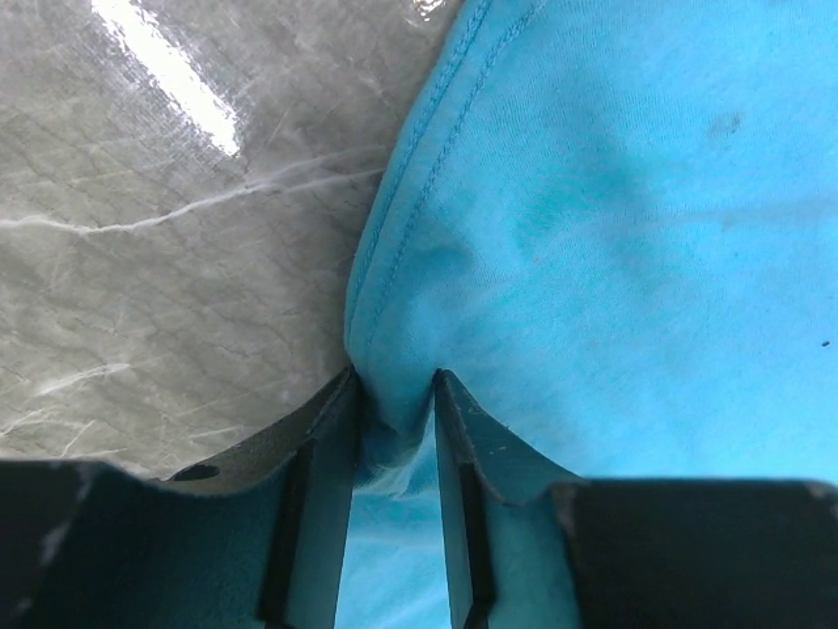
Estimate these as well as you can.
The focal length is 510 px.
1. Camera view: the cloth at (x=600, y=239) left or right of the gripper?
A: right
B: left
A
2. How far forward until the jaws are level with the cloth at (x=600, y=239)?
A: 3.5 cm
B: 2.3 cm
B
